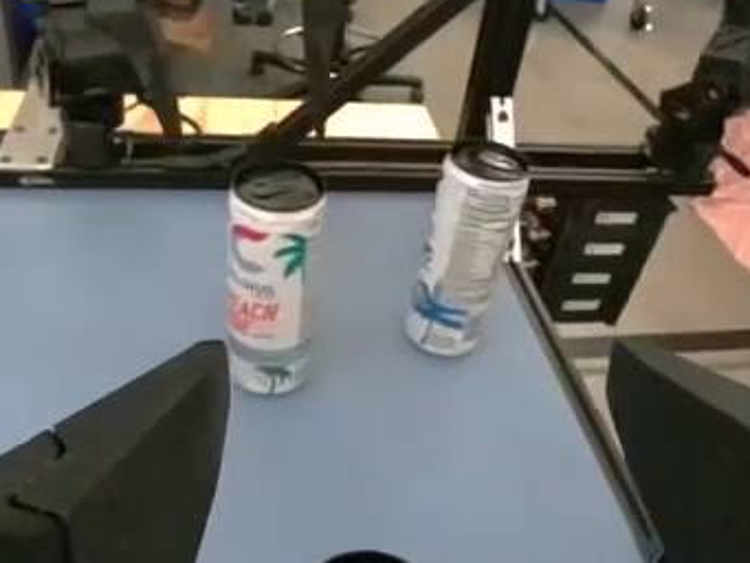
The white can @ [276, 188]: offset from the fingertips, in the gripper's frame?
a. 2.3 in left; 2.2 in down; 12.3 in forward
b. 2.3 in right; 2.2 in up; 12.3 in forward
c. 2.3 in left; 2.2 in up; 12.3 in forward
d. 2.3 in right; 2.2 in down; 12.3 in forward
a. 2.3 in left; 2.2 in down; 12.3 in forward
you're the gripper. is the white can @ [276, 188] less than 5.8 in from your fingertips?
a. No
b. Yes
a. No
